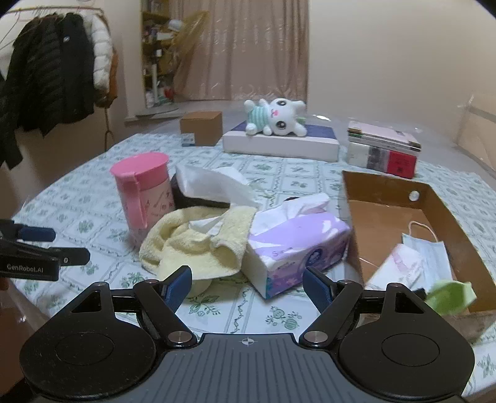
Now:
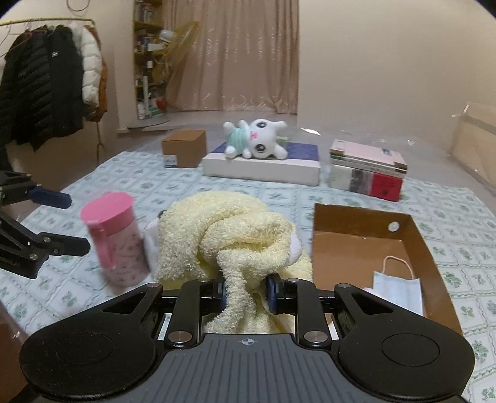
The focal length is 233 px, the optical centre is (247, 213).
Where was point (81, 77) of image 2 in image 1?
[93, 62]
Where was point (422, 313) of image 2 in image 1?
[450, 273]
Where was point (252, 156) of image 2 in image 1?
[272, 133]
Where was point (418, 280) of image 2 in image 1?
[442, 242]
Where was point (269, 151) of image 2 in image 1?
[290, 128]
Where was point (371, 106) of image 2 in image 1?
[379, 95]
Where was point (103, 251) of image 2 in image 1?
[135, 208]
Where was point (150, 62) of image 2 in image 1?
[159, 51]
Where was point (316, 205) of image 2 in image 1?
[343, 172]
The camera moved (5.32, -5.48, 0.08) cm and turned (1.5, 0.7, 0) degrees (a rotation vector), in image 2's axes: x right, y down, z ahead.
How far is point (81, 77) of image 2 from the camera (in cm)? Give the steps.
Same point in image 1: (93, 62)
Lens distortion: too large to triangulate
Depth ~ 85.4 cm
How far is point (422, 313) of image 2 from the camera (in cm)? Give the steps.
Same point in image 1: (450, 273)
Lens distortion: too large to triangulate
Depth ~ 26.0 cm
